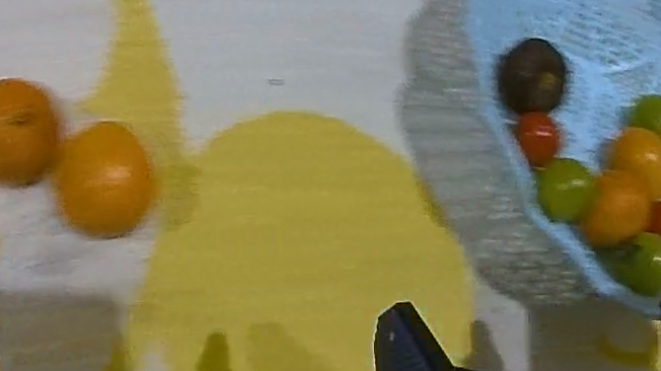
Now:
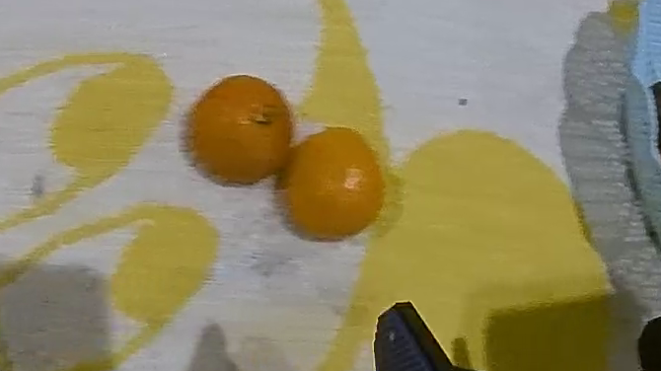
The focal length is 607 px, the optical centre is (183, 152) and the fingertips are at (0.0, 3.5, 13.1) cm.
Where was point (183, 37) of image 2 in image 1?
out of view
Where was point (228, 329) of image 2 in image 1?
[13, 329]
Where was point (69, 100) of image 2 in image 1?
out of view
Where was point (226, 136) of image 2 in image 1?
out of view
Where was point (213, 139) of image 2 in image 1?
out of view
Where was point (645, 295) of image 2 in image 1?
[520, 278]
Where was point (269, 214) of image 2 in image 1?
[50, 214]
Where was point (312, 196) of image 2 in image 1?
[76, 194]
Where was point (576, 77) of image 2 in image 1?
[426, 44]
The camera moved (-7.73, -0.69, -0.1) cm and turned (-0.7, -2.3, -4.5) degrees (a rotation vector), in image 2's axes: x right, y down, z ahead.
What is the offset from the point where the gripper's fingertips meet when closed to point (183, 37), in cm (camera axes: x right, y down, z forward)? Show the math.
Match in image 1: out of view, so can't triangulate
Estimated depth ≈ 25.5 cm
Right of the camera = (x - centre x) · depth / focal length = (183 - 183) · 25.5 / 607 = 0.0 cm
Down from the camera = (y - centre y) · depth / focal length = (37 - 152) · 25.5 / 607 = -4.8 cm
Offset = (right, down, depth) - fingertips = (0.0, -4.8, 25.5) - (0.0, 3.5, 13.1) = (0.0, -8.3, 12.4) cm
Between the fingers? no
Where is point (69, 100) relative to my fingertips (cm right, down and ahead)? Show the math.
Match in image 1: out of view, so can't triangulate
Estimated depth ≈ 23.8 cm
Right of the camera = (x - centre x) · depth / focal length = (69 - 183) · 23.8 / 607 = -4.5 cm
Down from the camera = (y - centre y) · depth / focal length = (100 - 152) · 23.8 / 607 = -2.0 cm
Offset = (right, down, depth) - fingertips = (-4.5, -2.0, 23.8) - (0.0, 3.5, 13.1) = (-4.5, -5.5, 10.7) cm
Between the fingers? no
